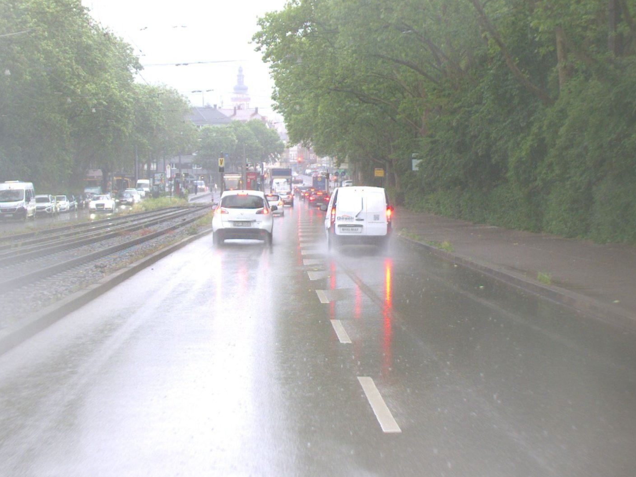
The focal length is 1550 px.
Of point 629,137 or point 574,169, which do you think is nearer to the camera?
point 629,137

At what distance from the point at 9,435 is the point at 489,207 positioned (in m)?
60.2

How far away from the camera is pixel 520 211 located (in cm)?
6026

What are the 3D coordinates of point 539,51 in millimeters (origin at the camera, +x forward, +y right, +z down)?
(52079, 7453, -6254)

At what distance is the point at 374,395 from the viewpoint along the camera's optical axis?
11.6 meters

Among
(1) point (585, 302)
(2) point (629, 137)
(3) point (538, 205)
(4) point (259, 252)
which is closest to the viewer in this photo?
(1) point (585, 302)

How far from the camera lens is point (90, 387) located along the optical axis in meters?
12.0

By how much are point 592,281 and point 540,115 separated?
89.7ft

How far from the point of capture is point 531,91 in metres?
53.0

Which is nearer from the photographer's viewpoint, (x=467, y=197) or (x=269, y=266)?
(x=269, y=266)

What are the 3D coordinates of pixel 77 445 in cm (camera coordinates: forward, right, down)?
(926, -144, 123)

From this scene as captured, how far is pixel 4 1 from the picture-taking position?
75447 millimetres

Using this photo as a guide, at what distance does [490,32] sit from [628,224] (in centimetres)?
2082

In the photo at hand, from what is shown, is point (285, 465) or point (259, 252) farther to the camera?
point (259, 252)

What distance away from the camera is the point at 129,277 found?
84.1ft

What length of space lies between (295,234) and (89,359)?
3198 cm

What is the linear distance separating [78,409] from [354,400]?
2.01m

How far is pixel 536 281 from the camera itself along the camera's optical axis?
2583 cm

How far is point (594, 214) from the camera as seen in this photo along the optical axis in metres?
44.1

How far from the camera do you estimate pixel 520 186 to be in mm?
60328

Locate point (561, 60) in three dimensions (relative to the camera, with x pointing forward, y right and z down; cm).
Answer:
(5169, 812, -589)

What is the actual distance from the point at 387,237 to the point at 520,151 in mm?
18588

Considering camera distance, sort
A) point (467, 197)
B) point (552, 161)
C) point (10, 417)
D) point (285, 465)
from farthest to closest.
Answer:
point (467, 197)
point (552, 161)
point (10, 417)
point (285, 465)
